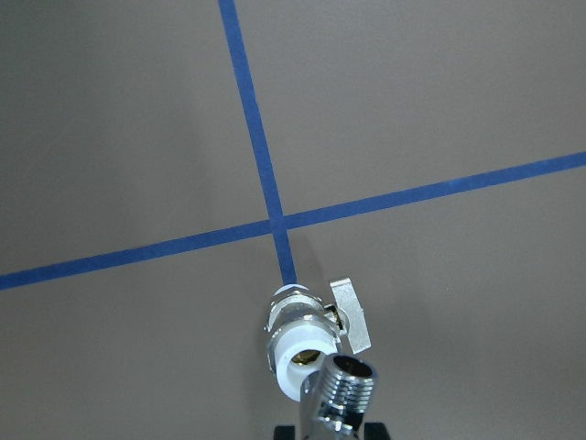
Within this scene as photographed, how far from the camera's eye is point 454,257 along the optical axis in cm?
31.0

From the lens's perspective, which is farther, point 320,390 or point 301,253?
point 301,253

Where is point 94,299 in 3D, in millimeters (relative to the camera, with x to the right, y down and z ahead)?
(-139, 56, 298)

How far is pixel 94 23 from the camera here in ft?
0.903

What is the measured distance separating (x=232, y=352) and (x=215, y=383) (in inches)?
1.05

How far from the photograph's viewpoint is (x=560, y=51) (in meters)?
0.295

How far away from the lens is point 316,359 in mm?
218

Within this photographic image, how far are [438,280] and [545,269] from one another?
0.268ft

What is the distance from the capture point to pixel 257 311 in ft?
1.005

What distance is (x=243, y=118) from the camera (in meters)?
0.289

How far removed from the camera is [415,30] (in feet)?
0.946

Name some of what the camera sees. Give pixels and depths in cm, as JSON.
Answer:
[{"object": "table", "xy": [110, 137], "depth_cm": 28.5}, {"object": "PPR valve", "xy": [295, 350], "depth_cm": 21.4}, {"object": "pipe", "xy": [342, 392], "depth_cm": 14.9}]

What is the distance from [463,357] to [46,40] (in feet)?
1.204

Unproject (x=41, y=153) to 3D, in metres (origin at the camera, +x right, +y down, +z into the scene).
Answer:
(-0.168, -0.044, 0.283)

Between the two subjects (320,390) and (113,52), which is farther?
(113,52)

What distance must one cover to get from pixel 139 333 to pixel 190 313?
0.039 m

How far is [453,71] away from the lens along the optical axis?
0.961ft
